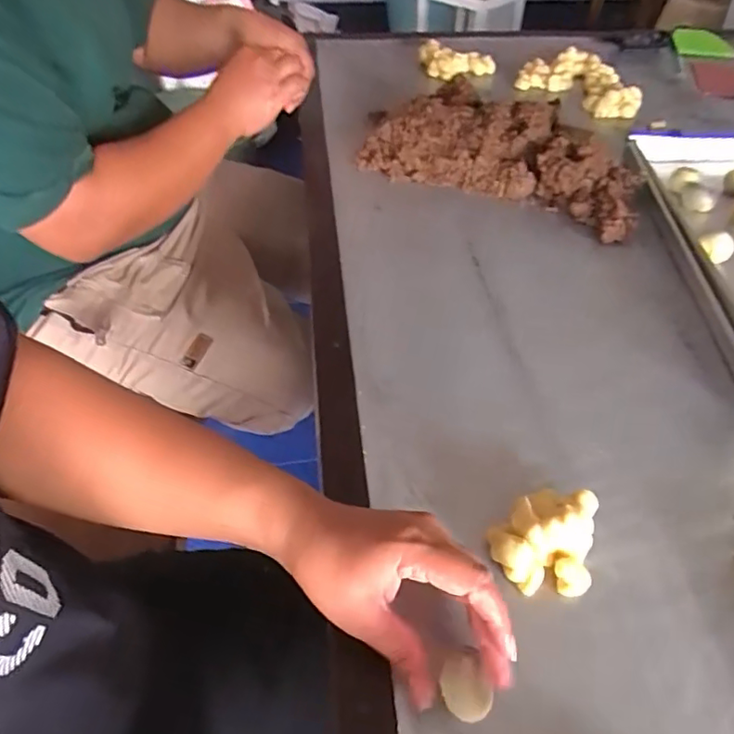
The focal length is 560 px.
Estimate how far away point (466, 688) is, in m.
0.321
